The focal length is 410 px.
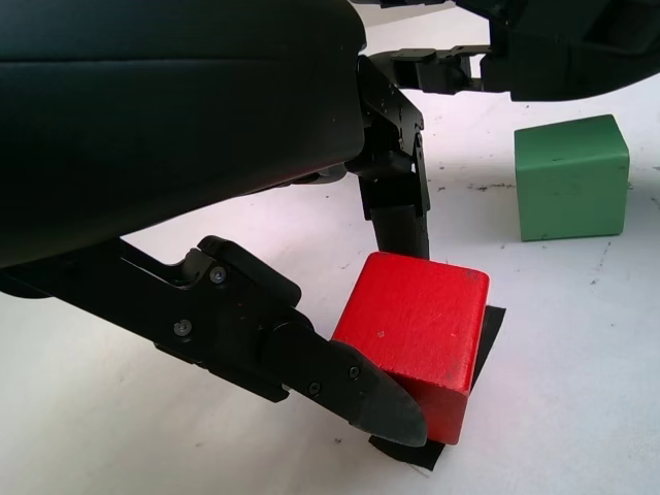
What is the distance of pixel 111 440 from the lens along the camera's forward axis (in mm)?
226

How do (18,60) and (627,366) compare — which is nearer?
(18,60)

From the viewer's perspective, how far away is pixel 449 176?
32.1 centimetres

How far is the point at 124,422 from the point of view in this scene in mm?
234

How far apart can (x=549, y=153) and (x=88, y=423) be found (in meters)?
0.31

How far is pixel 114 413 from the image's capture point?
242 mm

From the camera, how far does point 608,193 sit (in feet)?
0.66

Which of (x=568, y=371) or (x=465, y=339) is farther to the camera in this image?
(x=568, y=371)

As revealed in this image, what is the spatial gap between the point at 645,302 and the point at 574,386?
0.06 m

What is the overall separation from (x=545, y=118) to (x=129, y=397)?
38.1 cm

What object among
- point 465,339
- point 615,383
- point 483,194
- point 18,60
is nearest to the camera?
point 18,60

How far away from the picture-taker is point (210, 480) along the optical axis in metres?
0.19

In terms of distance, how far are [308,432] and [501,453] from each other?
0.08 m

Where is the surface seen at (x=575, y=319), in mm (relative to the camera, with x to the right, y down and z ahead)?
(117, 36, 190)

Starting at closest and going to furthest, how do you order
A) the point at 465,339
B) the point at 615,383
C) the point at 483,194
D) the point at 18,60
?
the point at 18,60
the point at 465,339
the point at 615,383
the point at 483,194

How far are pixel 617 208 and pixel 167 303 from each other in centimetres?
22.3

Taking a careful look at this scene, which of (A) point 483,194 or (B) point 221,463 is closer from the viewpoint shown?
(B) point 221,463

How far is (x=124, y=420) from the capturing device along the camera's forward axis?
0.771 ft

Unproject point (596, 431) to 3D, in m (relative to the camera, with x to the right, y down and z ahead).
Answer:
(0.101, 0.071, 0.152)

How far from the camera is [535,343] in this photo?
0.614 ft

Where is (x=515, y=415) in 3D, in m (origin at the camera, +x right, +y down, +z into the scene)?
(0.077, 0.071, 0.166)

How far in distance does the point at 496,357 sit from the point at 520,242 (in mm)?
83

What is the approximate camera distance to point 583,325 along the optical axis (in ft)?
0.61
